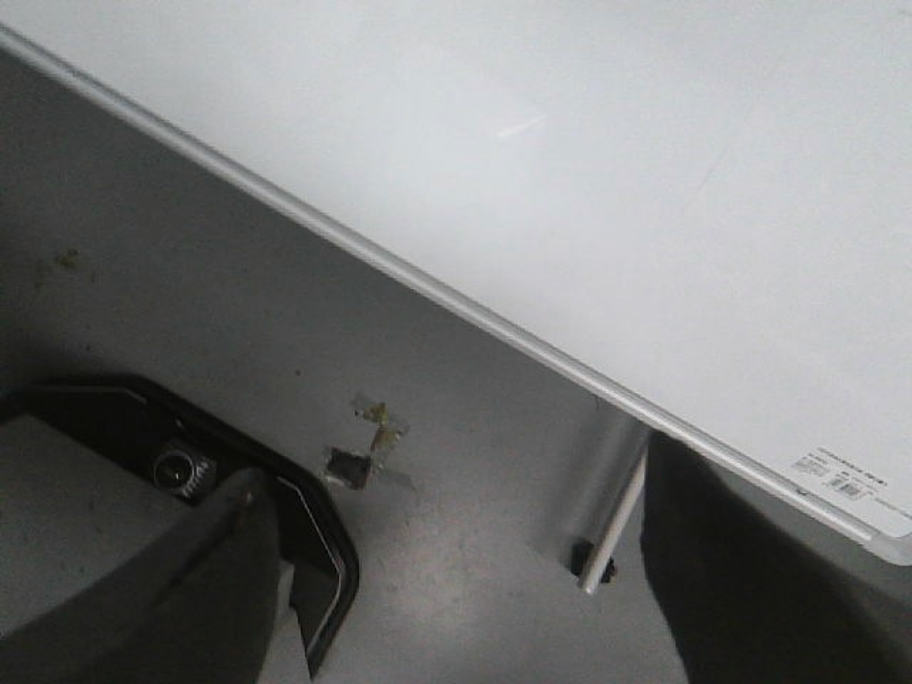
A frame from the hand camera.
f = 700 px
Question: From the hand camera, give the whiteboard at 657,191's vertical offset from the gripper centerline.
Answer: up 1.1 centimetres

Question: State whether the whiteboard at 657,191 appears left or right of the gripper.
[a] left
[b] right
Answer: [b]

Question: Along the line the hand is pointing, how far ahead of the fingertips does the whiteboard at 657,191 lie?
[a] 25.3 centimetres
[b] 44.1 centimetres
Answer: [a]

